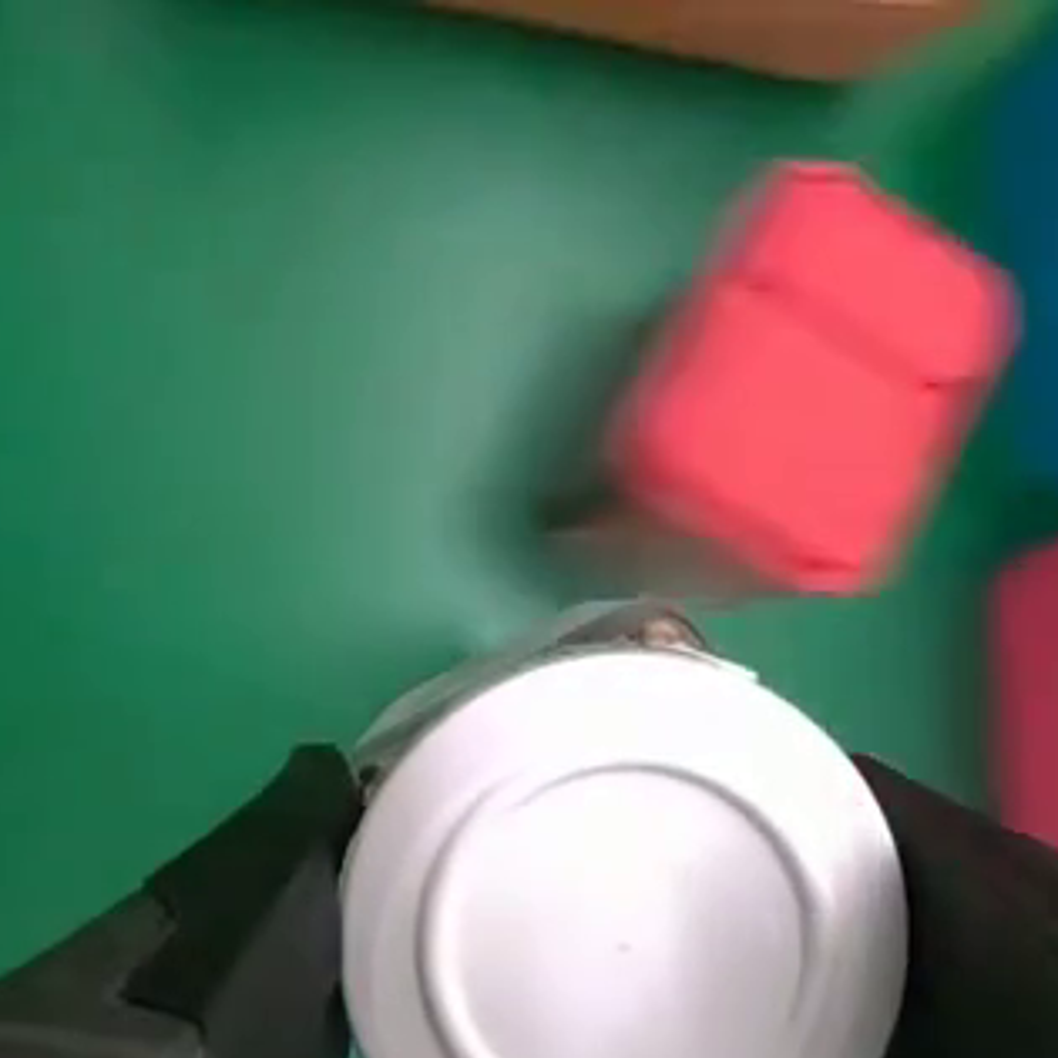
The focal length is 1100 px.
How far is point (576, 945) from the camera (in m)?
0.08
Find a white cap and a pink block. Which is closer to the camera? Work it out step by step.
White cap: pixel (623, 878), depth ≈ 8.0 cm
Pink block: pixel (817, 374), depth ≈ 17.6 cm
Comparison: 8.0 < 17.6
Closer to the camera: white cap
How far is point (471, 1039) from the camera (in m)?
0.08
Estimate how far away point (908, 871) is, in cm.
8.5
